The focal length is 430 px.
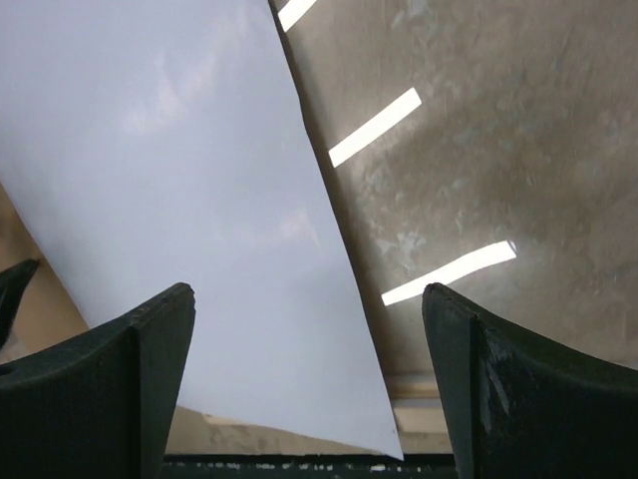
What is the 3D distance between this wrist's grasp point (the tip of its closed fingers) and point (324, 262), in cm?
6.9

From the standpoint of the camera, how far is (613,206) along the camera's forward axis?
0.145m

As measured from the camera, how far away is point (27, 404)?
0.202 ft

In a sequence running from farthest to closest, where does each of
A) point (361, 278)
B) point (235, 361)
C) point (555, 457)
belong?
point (235, 361)
point (361, 278)
point (555, 457)

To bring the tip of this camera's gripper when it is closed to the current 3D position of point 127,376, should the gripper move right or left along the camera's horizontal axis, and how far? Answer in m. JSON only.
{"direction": "left", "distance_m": 0.039}

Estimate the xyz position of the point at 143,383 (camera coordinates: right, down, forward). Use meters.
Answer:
(-0.043, 0.035, 0.103)

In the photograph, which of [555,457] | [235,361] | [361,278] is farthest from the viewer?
[235,361]

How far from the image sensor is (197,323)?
0.979 ft

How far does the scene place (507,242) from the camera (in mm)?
169

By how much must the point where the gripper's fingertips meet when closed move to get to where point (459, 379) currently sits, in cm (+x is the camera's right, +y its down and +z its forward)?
(4.0, 1.9, -3.6)

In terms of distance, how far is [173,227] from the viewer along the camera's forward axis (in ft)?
0.873

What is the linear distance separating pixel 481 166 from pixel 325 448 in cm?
22.4

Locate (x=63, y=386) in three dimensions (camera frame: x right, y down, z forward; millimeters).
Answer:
(-42, 24, 70)

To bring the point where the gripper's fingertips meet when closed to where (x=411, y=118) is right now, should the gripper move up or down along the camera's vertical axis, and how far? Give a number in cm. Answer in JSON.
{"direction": "up", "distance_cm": 6.4}

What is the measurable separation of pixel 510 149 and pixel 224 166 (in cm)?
13.6

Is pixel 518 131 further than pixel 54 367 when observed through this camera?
Yes

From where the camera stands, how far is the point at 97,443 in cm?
8.1

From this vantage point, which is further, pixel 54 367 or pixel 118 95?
pixel 118 95

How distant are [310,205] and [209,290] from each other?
0.349ft

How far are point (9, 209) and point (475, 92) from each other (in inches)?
15.32

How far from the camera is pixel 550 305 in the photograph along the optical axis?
171mm

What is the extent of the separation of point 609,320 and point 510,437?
10.6cm

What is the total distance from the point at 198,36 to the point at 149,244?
14.4 centimetres

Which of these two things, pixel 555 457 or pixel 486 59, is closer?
pixel 555 457

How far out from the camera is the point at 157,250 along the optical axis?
0.937ft

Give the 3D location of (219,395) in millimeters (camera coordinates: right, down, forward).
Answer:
(-76, 119, 327)

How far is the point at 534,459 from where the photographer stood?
0.247 feet
